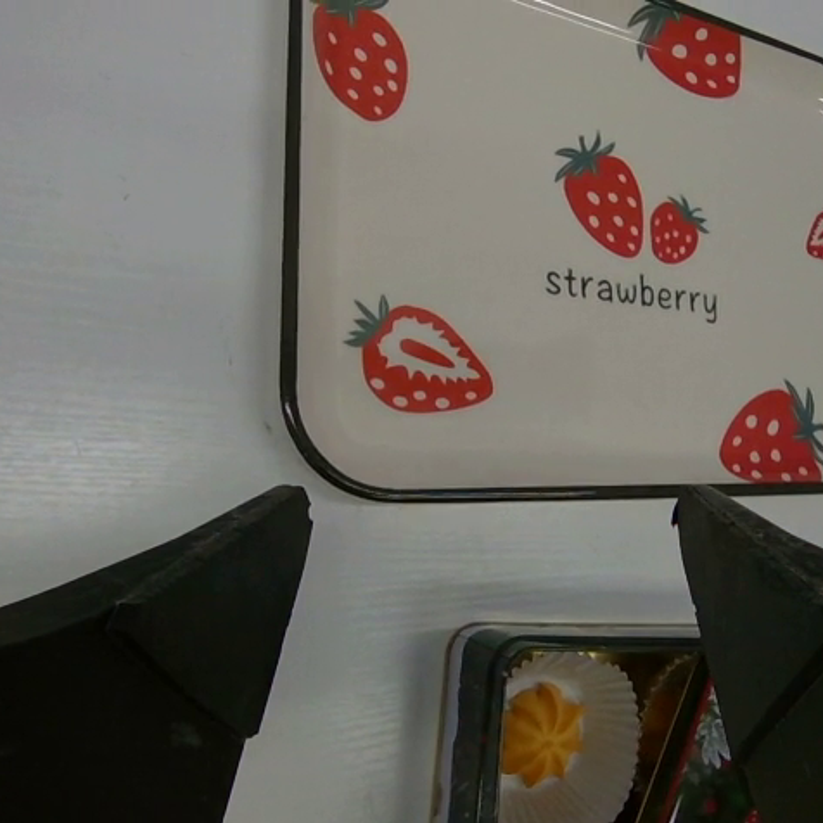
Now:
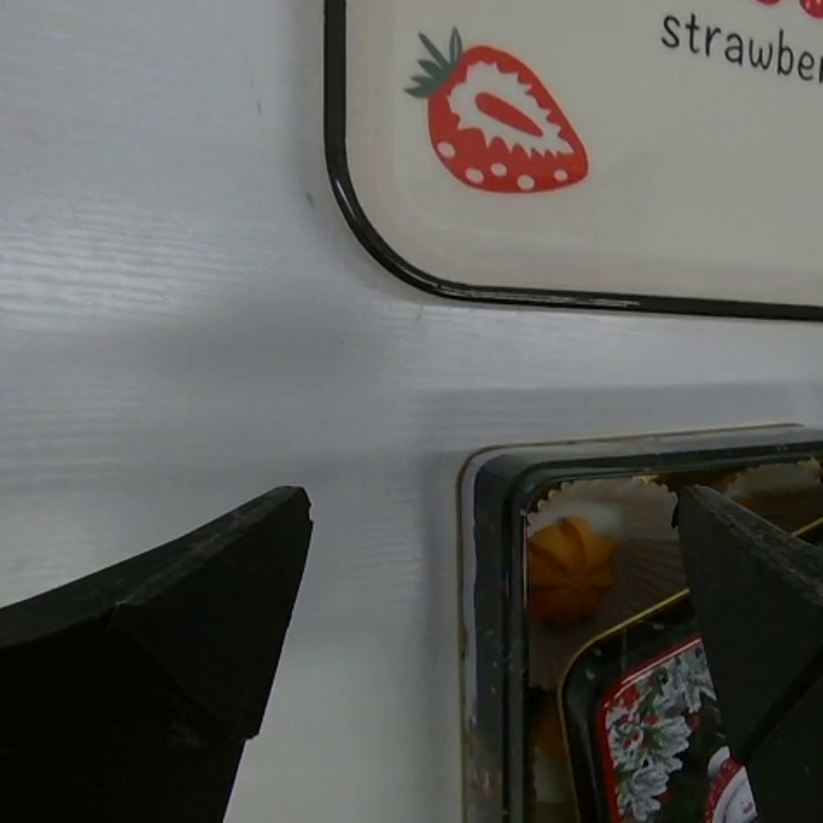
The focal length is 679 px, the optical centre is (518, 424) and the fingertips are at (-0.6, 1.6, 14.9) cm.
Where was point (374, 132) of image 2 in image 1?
[319, 373]
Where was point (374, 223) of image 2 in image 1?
[317, 446]
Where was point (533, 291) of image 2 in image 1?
[451, 490]
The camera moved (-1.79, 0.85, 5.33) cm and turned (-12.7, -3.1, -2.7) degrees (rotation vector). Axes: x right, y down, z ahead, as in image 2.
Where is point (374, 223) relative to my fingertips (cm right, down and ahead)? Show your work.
In image 1: (317, 446)
Lens distortion: small
With the camera's turn undone = (317, 446) rotated by (12.7, 3.1, 2.7) degrees = (356, 286)
Shift in y = 286 - 223 = 63 px
Pixels from centre = 286 - 424 = -138 px
Depth = (focal length · move down - pixels from centre · move ahead) / shift = (679 · 0.85 - (-138) · 5.33) / 63 = (577.15 - (-735.54)) / 63 = 1312.69 / 63 = 20.8 cm
Right of the camera = (x - centre x) · depth / focal length = (374 - 518) · 20.8 / 679 = -4.4 cm
Down from the camera = (y - centre y) · depth / focal length = (223 - 424) · 20.8 / 679 = -6.2 cm
Offset = (right, down, depth) - fingertips = (-4.4, -6.2, 20.8) - (-0.6, 1.6, 14.9) = (-3.8, -7.8, 5.9) cm
Is that point where the fingertips would close? no
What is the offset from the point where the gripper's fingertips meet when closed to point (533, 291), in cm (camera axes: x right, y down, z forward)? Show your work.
In image 1: (451, 490)
Lens distortion: small
With the camera's turn undone = (451, 490) rotated by (12.7, 3.1, 2.7) degrees = (488, 337)
Shift in y = 337 - 291 = 46 px
Pixels from centre = 337 - 424 = -87 px
Depth = (focal length · move down - pixels from centre · move ahead) / shift = (679 · 0.85 - (-87) · 5.33) / 46 = (577.15 - (-463.71)) / 46 = 1040.86 / 46 = 22.6 cm
Right of the camera = (x - centre x) · depth / focal length = (533 - 518) · 22.6 / 679 = 0.5 cm
Down from the camera = (y - centre y) · depth / focal length = (291 - 424) · 22.6 / 679 = -4.4 cm
Offset = (right, down, depth) - fingertips = (0.5, -4.4, 22.6) - (-0.6, 1.6, 14.9) = (1.1, -6.0, 7.7) cm
Is that point where the fingertips would close? no
